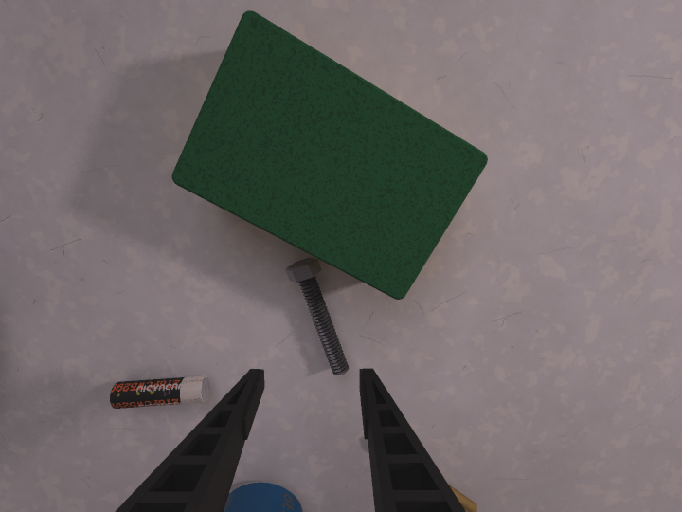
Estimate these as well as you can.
**Question:** How far is the sponge at (325, 159) from where the picture was taken (metres)? Digits only.
**Answer:** 0.151

**Question:** Judging from the image, how far is the bolt at (318, 311) from the battery at (159, 392) (metres)? Digits only.
**Answer:** 0.099

**Question:** The surface at (368, 505) and the bolt at (318, 311): which one is nearer to the camera?
**Answer:** bolt at (318, 311)

**Question:** How far is the battery at (159, 392) from me, looking through this camera (metres)? Digits only.
**Answer:** 0.203

**Question:** What's the as-the-crow-flies distance from the surface at (600, 22) to the sponge at (325, 159) (metres)? Digits only.
**Answer:** 0.154

